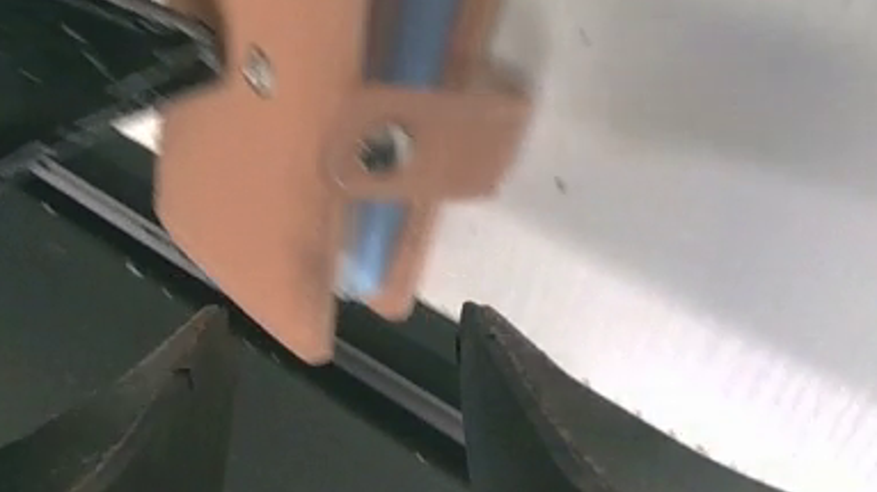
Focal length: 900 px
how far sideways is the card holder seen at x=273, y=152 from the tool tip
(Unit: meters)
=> Left 0.014 metres
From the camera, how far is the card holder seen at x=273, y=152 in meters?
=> 0.164 metres
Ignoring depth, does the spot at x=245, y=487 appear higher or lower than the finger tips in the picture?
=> Lower
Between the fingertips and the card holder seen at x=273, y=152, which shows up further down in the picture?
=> The fingertips
